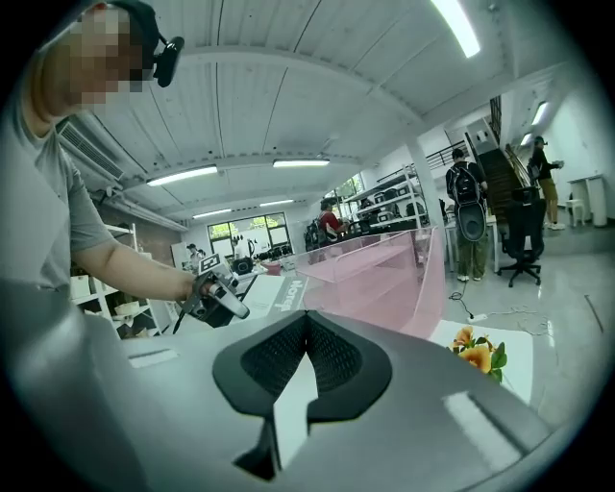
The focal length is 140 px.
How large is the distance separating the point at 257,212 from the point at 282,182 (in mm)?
1524

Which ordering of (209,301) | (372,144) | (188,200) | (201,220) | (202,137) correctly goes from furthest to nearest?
(201,220) → (188,200) → (372,144) → (202,137) → (209,301)

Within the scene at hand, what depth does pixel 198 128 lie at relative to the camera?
4.659ft

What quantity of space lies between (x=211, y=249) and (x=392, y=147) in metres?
6.28

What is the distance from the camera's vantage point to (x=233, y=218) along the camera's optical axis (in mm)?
4743

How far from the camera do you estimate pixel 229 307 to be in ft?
0.83

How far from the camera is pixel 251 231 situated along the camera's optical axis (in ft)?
15.99

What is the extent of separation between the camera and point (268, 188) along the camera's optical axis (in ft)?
14.38

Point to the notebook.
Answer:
(286,292)

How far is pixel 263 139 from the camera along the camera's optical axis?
7.097 feet

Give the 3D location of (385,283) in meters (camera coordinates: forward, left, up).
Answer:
(0.311, -0.183, -0.100)

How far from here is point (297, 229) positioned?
534.6 centimetres

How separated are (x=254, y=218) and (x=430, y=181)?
505.0 cm

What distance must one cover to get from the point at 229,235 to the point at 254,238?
3.027ft

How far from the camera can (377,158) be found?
3163 mm

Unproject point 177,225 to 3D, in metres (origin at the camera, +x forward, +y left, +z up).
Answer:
(3.795, 4.243, 0.527)

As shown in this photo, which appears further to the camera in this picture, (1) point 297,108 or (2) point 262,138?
(2) point 262,138

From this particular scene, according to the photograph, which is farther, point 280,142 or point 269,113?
point 280,142

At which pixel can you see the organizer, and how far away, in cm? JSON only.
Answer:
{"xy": [384, 274], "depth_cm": 31.1}
